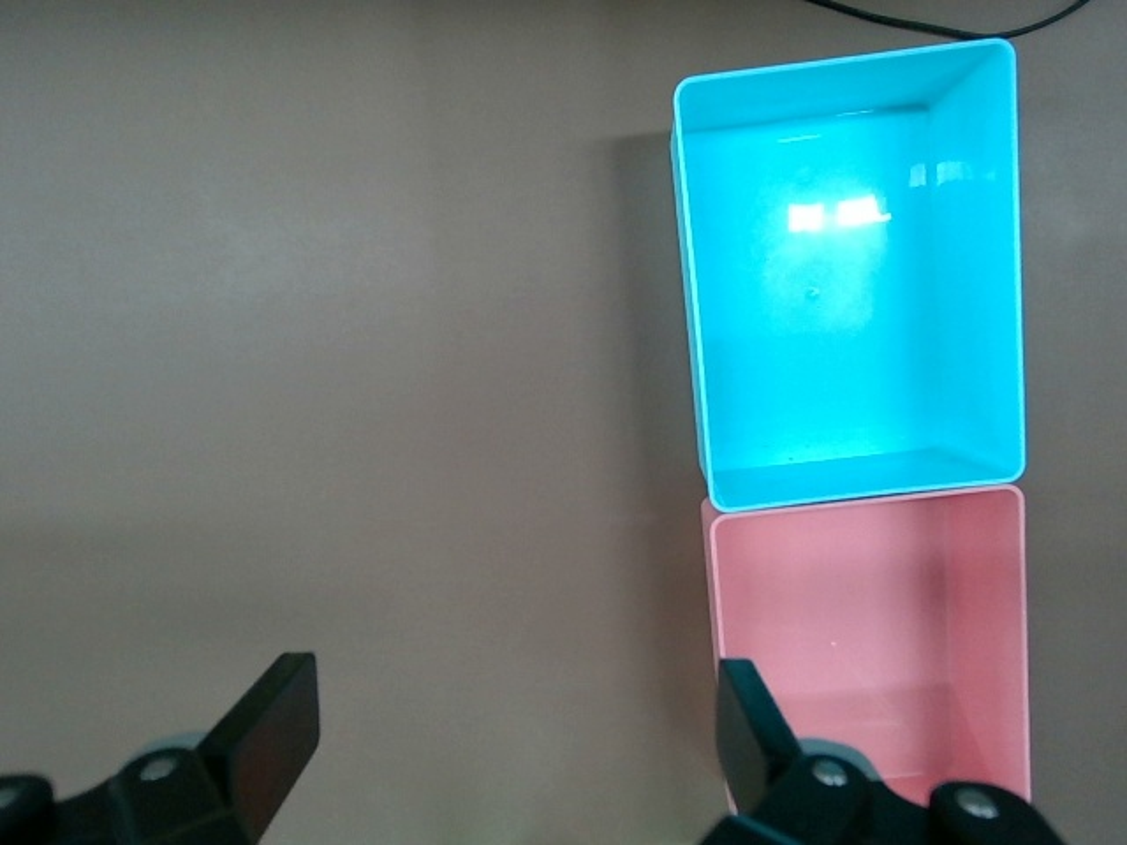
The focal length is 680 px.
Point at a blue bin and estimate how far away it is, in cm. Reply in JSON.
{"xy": [847, 185], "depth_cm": 58.7}
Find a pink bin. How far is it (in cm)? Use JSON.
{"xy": [874, 611], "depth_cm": 63.4}
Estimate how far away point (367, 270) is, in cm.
60.5
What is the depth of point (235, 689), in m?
0.659
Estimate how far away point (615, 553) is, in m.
0.632
